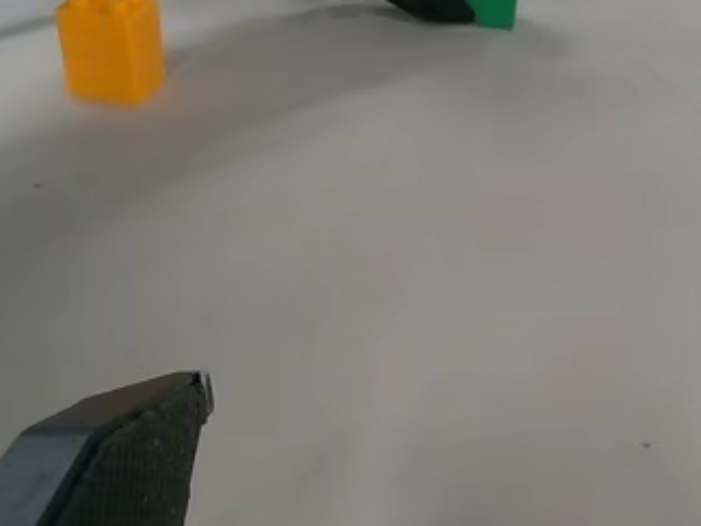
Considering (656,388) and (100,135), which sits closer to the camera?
(656,388)

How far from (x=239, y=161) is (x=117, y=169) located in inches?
1.74

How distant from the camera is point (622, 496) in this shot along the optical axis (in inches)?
7.98

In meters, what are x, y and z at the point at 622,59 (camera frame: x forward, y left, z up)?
(0.461, -0.148, 0.112)

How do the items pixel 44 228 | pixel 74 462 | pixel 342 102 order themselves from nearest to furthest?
pixel 74 462 → pixel 44 228 → pixel 342 102

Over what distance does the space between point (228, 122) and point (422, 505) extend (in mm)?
216

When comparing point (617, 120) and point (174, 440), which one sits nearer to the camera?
point (174, 440)

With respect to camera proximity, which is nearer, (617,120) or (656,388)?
(656,388)

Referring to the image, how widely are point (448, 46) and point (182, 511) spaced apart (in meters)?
0.396

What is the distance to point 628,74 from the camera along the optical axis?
0.444 m

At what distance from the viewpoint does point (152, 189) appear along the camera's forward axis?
0.323 m

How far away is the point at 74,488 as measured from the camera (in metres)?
0.070

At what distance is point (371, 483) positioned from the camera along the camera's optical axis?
20.7cm

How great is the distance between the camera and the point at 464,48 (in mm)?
456

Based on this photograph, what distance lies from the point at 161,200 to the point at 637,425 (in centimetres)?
18.4

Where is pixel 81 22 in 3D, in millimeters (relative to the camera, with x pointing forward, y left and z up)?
(363, 105, 95)

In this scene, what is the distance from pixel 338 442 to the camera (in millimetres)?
219

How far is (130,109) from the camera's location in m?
0.377

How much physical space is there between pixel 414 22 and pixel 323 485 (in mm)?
340

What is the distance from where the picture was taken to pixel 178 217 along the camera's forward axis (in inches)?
12.11

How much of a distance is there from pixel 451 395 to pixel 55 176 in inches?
6.95

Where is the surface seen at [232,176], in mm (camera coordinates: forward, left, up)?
(334, 43, 32)

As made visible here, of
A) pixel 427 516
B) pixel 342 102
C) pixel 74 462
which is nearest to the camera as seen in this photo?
pixel 74 462
